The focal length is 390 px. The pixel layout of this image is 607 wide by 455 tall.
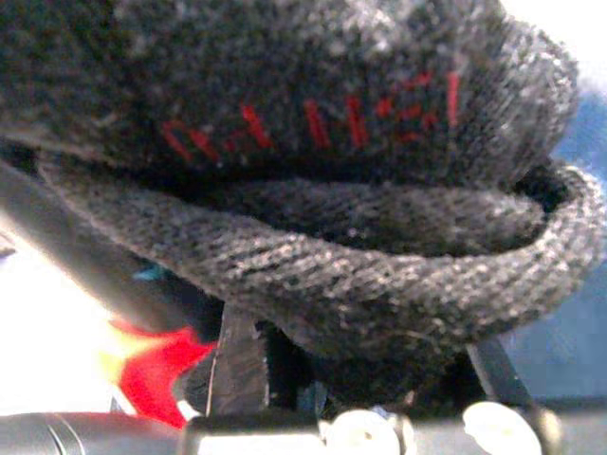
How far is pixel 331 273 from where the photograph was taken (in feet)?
0.16

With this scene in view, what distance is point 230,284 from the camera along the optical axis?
5.0cm

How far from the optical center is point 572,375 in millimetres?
177

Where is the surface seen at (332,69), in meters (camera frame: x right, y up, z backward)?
(0.004, 0.019, -0.047)

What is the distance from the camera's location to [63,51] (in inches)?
1.91

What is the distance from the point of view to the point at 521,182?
0.06 m

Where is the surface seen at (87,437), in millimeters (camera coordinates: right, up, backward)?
(-141, -141, -249)

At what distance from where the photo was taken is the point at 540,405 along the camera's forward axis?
5.8cm

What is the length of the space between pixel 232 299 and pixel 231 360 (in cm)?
1.4

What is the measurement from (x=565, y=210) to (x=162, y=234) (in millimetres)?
56

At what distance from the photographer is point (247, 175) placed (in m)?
0.05

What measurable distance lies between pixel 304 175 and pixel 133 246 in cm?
2.6

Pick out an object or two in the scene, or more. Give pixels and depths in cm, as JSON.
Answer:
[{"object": "dark grey knitted sock", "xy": [312, 237], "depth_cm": 5.2}]

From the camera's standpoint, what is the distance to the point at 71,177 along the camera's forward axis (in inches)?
2.18

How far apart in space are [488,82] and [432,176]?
0.01 metres
